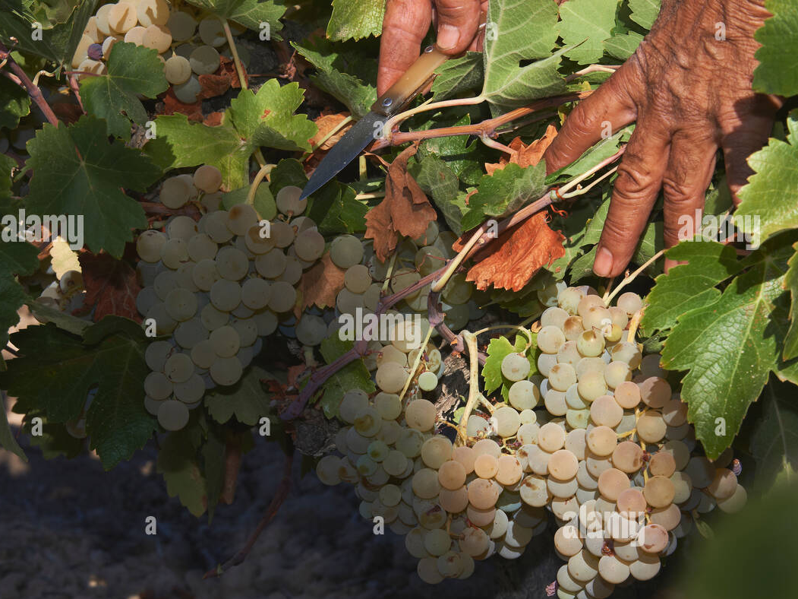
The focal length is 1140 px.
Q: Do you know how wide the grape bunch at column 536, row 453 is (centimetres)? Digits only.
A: 23.3
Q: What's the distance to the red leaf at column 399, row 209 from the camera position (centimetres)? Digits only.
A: 65.1
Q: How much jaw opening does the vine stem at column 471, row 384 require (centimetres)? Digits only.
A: 0.6
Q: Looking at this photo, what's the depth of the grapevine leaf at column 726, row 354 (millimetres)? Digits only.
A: 594
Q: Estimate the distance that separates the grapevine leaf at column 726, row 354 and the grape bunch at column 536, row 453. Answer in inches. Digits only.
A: 4.8
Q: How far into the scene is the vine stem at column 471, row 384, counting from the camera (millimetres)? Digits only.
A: 668
